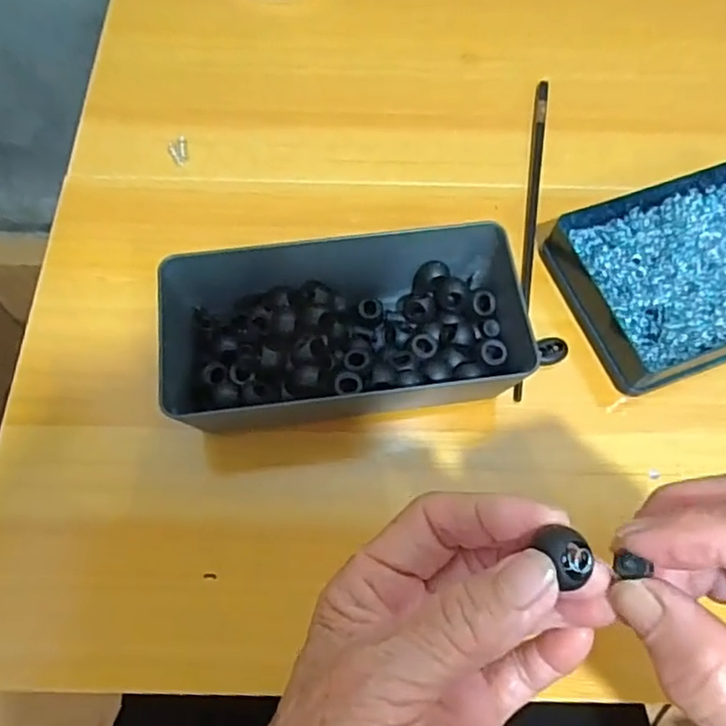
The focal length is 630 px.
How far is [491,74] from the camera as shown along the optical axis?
459mm

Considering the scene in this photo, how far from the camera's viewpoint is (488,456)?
1.112 feet

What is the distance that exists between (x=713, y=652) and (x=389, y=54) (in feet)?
1.452

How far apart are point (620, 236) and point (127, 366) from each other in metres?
0.301

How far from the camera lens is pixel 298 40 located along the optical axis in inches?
18.86

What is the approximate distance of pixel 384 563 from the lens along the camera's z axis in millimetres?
210

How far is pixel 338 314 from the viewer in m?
0.356

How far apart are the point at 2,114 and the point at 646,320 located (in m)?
0.805

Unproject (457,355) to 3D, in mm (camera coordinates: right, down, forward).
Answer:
(49, -4, 330)

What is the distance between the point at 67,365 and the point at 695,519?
323 mm

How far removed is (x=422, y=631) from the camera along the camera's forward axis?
0.574 ft

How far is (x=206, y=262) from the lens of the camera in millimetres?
336

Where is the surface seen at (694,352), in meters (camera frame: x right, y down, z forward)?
(0.182, -0.006, 0.346)

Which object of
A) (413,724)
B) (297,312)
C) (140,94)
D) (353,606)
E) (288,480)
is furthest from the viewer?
(140,94)

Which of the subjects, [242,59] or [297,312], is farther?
[242,59]

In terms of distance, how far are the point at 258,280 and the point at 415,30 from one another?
0.264m

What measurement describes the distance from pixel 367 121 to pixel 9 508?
325mm

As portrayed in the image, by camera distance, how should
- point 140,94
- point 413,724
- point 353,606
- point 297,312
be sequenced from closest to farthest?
point 413,724 → point 353,606 → point 297,312 → point 140,94

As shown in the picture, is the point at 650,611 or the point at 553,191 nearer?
the point at 650,611

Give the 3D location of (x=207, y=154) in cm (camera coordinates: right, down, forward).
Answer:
(-10.4, -13.9, 42.1)

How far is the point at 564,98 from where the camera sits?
0.469 meters

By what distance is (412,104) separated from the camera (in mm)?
445

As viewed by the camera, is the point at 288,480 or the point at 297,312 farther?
the point at 288,480
